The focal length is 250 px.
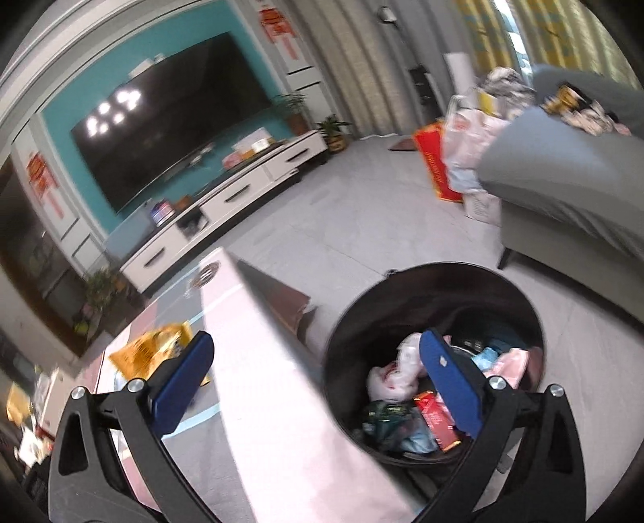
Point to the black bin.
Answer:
(535, 321)

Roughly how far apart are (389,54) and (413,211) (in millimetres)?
1497

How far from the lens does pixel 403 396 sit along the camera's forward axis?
0.282m

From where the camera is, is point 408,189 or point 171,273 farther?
point 171,273

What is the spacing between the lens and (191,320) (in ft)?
1.358

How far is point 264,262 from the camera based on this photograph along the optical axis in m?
1.319

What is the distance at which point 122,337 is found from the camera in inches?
19.56

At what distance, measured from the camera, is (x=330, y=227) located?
4.293 feet

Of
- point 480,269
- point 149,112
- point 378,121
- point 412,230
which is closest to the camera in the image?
point 480,269

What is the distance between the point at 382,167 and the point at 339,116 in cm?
115.9

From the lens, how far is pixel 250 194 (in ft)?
6.250

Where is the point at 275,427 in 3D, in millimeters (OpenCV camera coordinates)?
(-44, 166, 206)

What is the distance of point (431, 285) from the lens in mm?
280

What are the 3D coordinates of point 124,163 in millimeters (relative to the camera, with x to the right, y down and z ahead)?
(-1609, -812, 1454)

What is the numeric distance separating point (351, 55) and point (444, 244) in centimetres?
206.5

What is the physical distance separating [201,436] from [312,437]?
0.149 meters

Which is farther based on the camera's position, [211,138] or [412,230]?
[211,138]

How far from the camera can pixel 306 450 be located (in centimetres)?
17.7
